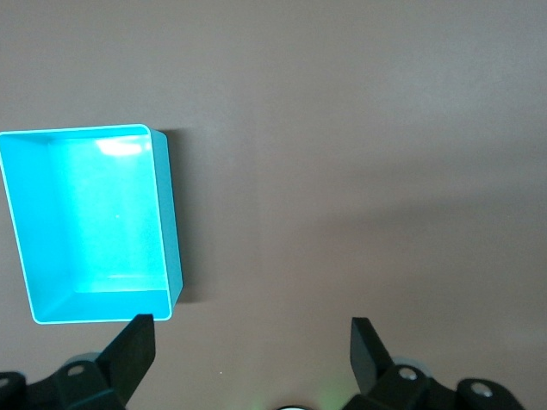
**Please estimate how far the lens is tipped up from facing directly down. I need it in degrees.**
10°

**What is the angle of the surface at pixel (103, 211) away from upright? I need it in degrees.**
90°

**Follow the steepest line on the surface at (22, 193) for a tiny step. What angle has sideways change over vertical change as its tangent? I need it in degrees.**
3°

